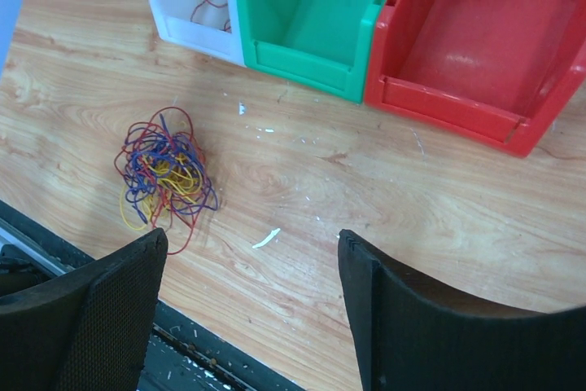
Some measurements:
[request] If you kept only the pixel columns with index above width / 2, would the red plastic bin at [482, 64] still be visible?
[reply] yes
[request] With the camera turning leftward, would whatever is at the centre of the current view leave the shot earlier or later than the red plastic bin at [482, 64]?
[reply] later
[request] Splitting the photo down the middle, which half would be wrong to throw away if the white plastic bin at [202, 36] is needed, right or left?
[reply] left
